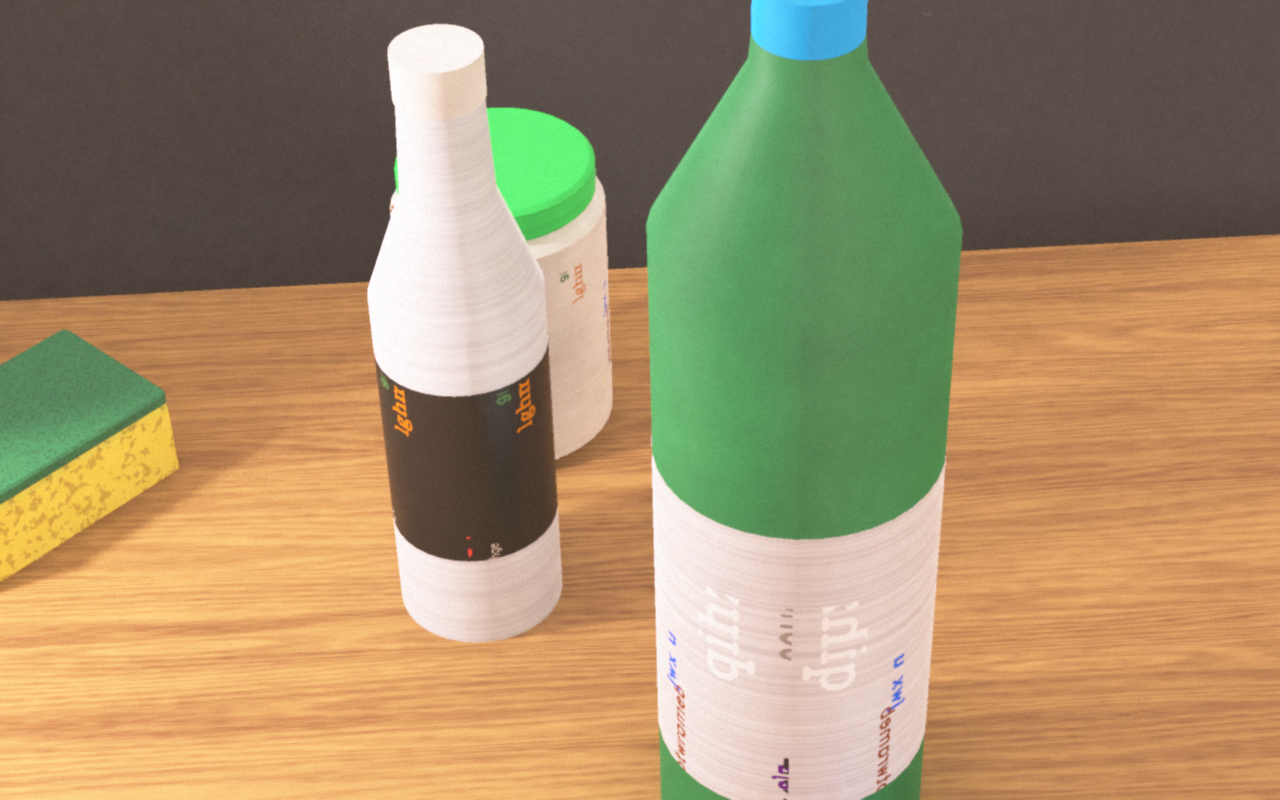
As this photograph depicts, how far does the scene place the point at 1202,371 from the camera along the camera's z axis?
986 mm

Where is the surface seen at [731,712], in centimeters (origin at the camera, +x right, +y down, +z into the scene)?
(2.8, 9.6, 73.2)

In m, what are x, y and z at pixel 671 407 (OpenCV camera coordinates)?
(0.009, 0.002, 0.678)

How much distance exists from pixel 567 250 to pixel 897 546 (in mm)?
238

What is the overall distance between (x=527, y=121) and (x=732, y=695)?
28.2 cm

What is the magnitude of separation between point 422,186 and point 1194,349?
0.38m

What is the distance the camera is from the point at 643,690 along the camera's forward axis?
851 millimetres

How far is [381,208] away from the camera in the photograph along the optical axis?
108.9cm

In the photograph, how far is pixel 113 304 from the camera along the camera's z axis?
1.04 m

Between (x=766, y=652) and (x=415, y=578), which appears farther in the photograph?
(x=415, y=578)

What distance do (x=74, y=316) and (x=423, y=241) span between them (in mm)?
312

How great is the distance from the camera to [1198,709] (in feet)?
2.75

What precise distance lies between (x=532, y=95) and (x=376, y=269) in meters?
0.28

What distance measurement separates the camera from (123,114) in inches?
41.33

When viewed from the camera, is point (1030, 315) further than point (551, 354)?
Yes

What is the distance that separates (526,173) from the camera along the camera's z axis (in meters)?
0.89

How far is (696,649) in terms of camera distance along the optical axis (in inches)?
28.60

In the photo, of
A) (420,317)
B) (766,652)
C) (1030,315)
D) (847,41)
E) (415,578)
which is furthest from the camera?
(1030,315)

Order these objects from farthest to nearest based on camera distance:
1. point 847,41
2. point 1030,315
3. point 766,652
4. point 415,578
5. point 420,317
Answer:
point 1030,315, point 415,578, point 420,317, point 766,652, point 847,41

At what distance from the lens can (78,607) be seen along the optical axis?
0.89 m

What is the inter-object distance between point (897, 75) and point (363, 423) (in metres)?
0.29

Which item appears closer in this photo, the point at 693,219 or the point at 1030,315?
the point at 693,219

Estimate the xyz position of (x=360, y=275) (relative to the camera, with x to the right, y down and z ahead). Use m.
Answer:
(-0.130, -0.058, 1.111)
